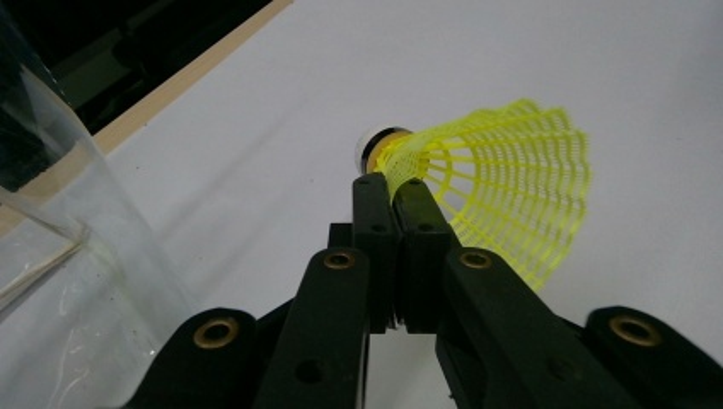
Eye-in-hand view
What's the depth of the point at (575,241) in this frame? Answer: Measured from the camera, the point at (575,241) is 16.3 centimetres away.
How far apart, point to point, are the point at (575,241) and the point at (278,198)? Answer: As the crow flies, the point at (575,241) to the point at (278,198) is 15.9 centimetres.
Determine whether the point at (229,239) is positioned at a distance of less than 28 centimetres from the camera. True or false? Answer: true
